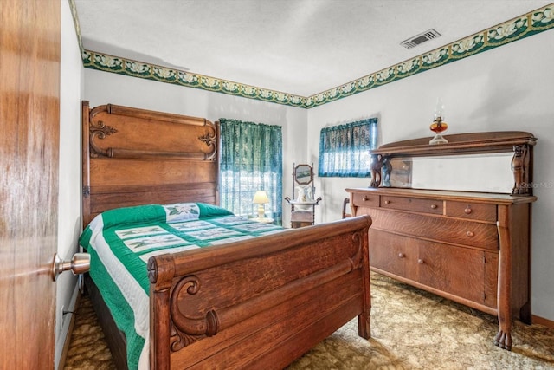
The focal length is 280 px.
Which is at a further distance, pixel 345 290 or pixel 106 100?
pixel 106 100

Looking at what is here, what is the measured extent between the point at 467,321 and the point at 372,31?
2638 mm

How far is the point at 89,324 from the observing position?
2.22 metres

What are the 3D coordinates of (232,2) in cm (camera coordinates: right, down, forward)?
(-35, -141, 213)

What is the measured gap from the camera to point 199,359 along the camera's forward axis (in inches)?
45.6

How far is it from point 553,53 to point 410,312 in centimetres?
241

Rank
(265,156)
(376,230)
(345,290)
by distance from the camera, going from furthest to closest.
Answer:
(265,156)
(376,230)
(345,290)

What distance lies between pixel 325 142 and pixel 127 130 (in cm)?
278

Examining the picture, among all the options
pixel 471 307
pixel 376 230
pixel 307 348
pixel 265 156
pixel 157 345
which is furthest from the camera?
pixel 265 156

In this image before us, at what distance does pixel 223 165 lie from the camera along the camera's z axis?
389cm

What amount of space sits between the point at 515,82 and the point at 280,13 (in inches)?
83.8

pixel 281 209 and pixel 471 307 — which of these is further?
pixel 281 209

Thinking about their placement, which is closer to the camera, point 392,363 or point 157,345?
point 157,345

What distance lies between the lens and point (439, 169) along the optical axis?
2926 mm

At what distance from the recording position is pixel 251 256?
132 cm

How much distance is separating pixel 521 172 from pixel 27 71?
9.86ft

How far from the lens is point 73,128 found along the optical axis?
2371 millimetres

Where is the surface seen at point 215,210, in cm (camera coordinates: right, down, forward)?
(-73, 31, 328)

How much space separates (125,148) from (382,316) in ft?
10.0

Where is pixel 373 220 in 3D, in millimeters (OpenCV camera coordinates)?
(1008, 371, 2877)

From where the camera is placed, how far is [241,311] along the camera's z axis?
127cm

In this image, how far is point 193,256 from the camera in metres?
1.11

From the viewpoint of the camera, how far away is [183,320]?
1.12m
